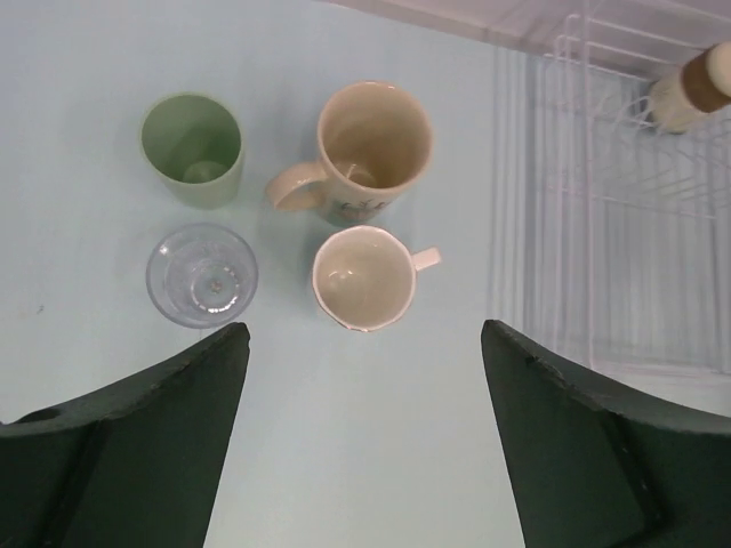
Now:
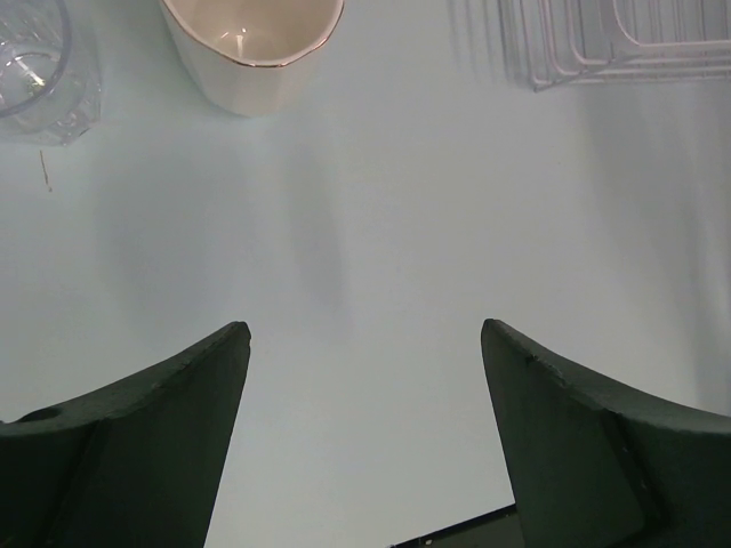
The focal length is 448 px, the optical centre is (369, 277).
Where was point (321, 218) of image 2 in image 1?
[367, 403]
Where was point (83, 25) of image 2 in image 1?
[251, 253]
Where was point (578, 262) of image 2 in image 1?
hidden
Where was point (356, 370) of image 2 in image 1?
[367, 526]
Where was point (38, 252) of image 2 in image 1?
hidden
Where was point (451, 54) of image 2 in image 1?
[483, 303]
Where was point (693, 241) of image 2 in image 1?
hidden
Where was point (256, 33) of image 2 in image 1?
[353, 272]
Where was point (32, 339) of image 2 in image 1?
hidden
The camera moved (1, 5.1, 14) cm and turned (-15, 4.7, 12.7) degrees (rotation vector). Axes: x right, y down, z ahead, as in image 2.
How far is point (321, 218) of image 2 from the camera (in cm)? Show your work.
In image 1: (367, 403)
Lens distortion: small
Without the rotation = (367, 403) rotated by (15, -4.7, -12.7) degrees = (345, 285)
Disparity in y = 285 − 218 = 67 px
Pixels from centre = 285 − 277 = 8 px
Depth = (focal length × move down − pixels from centre × move ahead) ÷ disparity = (448 × 5.1 − 8 × 14) ÷ 67 = (2284.8 − 112) ÷ 67 = 2172.8 ÷ 67 = 32.4 cm
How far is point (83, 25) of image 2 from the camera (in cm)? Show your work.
In image 1: (251, 253)
Lens distortion: small
Without the rotation = (251, 253) rotated by (15, -4.7, -12.7) degrees = (189, 163)
Disparity in y = 163 − 25 = 138 px
Pixels from centre = 163 − 277 = -114 px
Depth = (focal length × move down − pixels from centre × move ahead) ÷ disparity = (448 × 5.1 − (-114) × 14) ÷ 138 = (2284.8 − (-1596)) ÷ 138 = 3880.8 ÷ 138 = 28.1 cm
